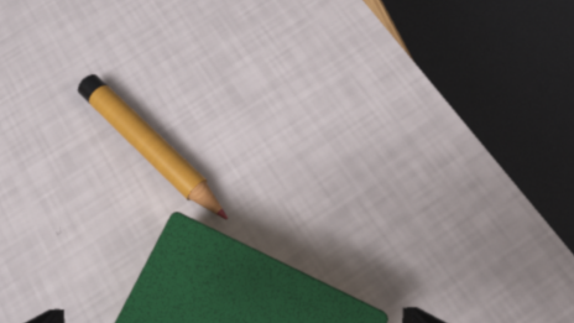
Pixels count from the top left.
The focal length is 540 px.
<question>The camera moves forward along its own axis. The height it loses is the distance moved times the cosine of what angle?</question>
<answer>15°.</answer>
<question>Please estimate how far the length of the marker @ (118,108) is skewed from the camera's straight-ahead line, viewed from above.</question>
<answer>44°.</answer>
